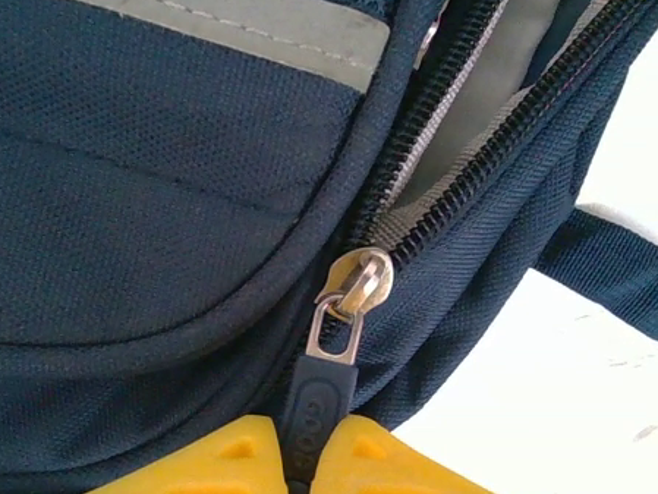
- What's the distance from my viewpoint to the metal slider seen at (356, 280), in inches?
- Its depth is about 3.8 inches.
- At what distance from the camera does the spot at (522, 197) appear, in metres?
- Roughly 0.121 metres.
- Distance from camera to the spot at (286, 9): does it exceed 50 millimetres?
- yes
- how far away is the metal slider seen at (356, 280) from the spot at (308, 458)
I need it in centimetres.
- It comes to 3.0 centimetres.
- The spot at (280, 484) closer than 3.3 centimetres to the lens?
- no
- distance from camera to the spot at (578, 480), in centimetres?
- Close to 20.5 centimetres.
